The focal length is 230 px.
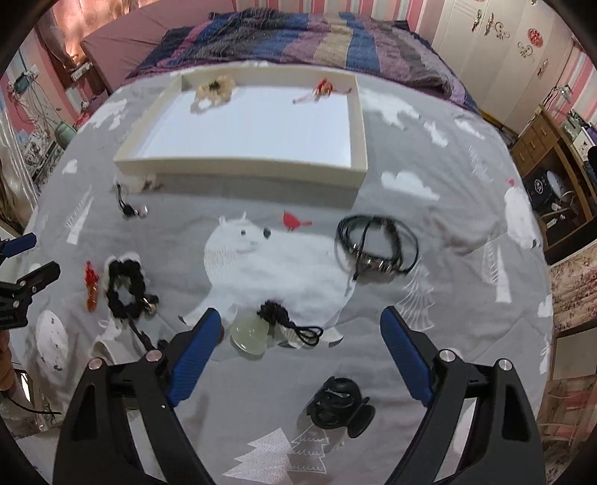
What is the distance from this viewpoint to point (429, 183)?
259 mm

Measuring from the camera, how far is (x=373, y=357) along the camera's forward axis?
18.2 cm

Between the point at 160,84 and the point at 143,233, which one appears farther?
the point at 160,84

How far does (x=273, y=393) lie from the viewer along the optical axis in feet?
0.551

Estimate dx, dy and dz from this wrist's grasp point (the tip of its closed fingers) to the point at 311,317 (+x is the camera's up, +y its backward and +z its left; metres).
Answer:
(-0.027, -0.066, -0.010)

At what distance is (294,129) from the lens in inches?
11.14

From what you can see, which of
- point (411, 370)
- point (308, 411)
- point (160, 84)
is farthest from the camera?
point (160, 84)

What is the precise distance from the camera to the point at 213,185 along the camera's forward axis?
0.244 meters

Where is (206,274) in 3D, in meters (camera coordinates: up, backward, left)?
(-0.028, -0.206, 0.088)

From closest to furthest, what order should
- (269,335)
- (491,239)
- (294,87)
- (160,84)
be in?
(269,335) → (491,239) → (294,87) → (160,84)

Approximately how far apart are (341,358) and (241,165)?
0.698 feet

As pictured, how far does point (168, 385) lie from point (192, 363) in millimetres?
19

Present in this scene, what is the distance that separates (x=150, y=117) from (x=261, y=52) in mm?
954

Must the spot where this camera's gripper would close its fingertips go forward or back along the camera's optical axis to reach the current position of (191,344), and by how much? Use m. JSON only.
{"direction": "back", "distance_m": 0.047}

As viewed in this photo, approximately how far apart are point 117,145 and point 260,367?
1.346ft

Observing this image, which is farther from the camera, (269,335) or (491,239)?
(491,239)

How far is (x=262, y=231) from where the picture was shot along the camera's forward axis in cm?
22.5

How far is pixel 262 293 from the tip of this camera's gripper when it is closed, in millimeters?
80

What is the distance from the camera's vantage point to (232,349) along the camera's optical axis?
0.182 m

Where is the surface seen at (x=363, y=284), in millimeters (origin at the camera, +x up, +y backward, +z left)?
(-36, -208, -60)

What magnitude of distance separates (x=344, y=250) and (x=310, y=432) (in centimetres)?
17.6

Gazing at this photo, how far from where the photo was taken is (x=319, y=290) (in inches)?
8.07

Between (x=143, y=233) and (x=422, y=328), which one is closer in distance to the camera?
(x=422, y=328)

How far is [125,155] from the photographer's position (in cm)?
24.1

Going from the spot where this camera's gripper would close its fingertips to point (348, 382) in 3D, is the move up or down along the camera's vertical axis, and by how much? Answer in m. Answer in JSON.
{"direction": "down", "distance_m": 0.070}

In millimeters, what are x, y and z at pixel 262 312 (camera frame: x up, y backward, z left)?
(-57, -189, 31)
